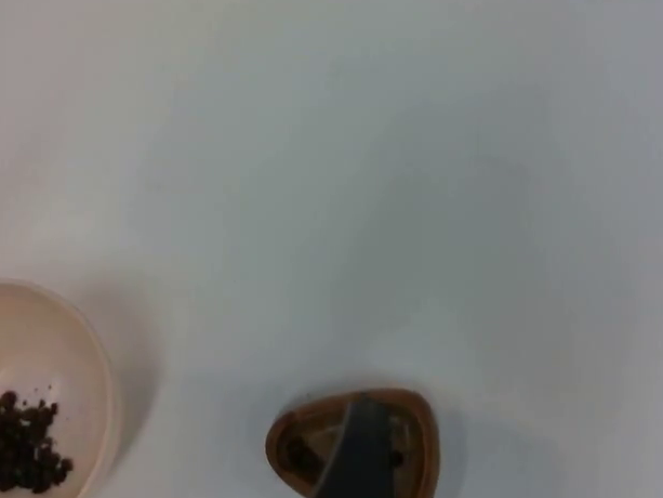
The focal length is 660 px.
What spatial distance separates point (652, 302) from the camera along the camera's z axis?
0.39 meters

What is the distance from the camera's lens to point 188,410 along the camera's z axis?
39.0 cm

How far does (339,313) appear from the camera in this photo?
0.40 metres

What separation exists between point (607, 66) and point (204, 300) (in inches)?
11.99

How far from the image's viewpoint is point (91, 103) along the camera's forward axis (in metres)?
0.46

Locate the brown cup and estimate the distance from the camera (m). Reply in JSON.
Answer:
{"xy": [413, 442], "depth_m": 0.355}

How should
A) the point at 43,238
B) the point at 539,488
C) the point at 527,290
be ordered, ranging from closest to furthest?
1. the point at 539,488
2. the point at 527,290
3. the point at 43,238

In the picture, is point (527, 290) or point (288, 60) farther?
point (288, 60)

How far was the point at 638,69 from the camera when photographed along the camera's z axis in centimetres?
44.2

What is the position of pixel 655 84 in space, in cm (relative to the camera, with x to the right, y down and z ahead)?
(21.1, -10.7, 43.7)

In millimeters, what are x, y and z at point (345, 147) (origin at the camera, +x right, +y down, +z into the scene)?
(9, -67, 439)

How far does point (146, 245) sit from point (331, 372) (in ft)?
0.48

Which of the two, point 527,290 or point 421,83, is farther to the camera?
point 421,83

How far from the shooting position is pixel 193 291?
0.41 m

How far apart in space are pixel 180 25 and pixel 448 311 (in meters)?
0.28

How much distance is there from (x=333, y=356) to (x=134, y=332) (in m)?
0.12

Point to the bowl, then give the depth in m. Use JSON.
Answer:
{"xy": [45, 388], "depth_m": 0.397}

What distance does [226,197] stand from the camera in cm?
43.3

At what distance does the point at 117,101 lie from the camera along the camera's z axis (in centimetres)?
46.2
